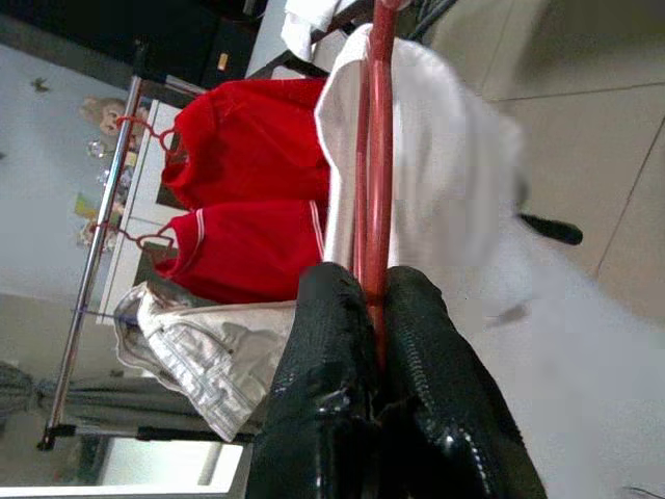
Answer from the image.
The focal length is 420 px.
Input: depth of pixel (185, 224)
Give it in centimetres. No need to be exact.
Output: 66
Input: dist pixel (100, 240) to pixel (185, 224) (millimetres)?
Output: 174
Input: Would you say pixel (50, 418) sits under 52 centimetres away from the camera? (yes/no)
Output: No
